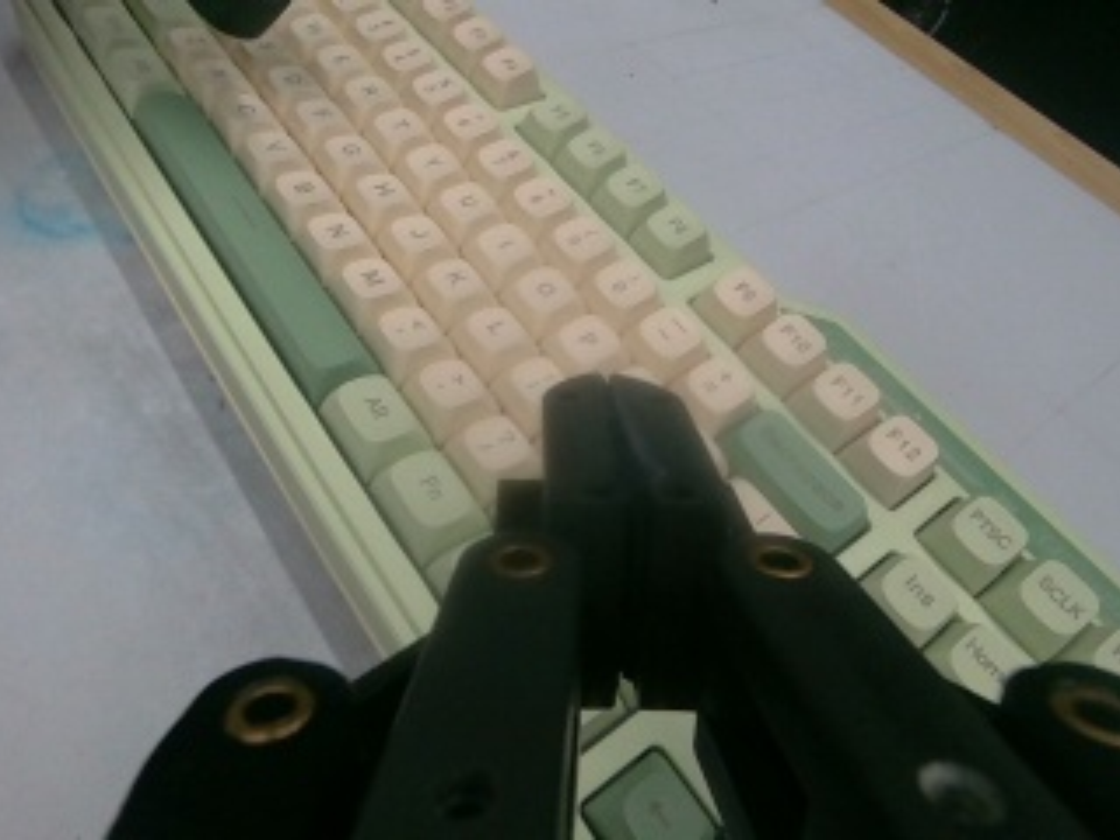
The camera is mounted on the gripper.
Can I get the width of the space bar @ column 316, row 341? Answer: roughly 1.7 cm
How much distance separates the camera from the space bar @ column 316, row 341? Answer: I'd estimate 17.9 cm.
